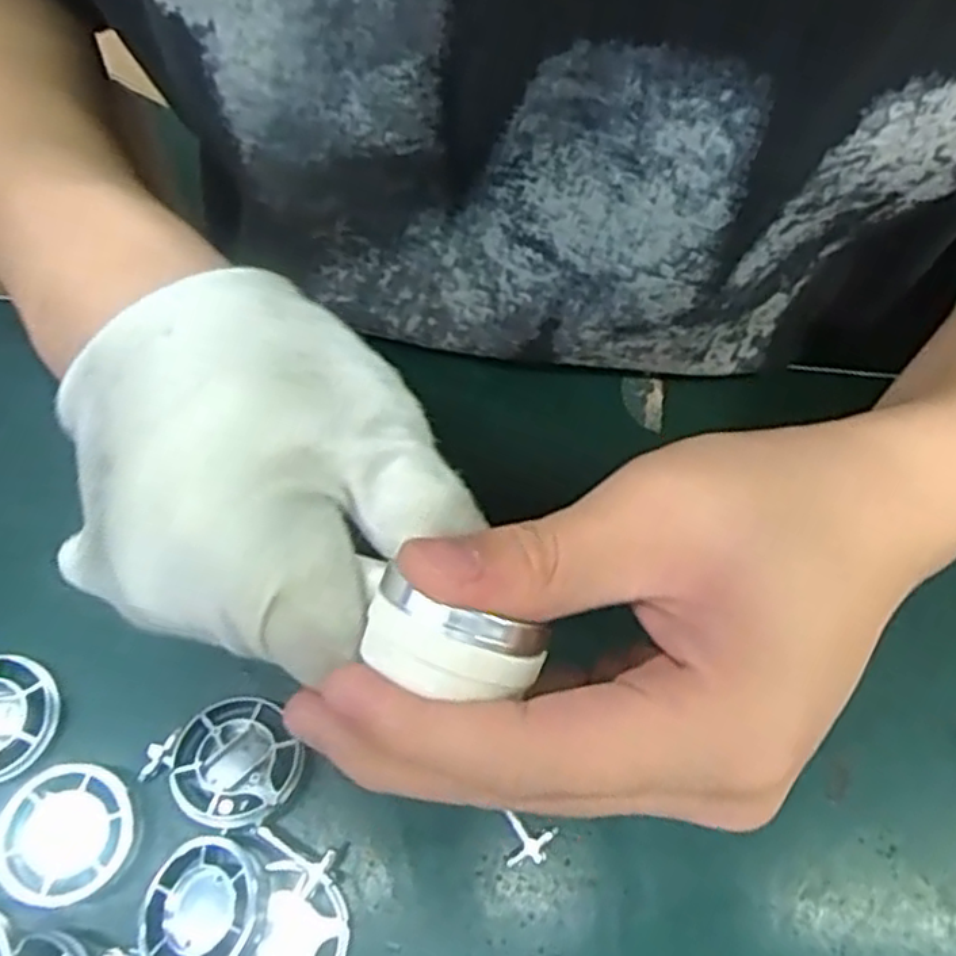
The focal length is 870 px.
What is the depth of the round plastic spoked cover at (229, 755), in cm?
26.8
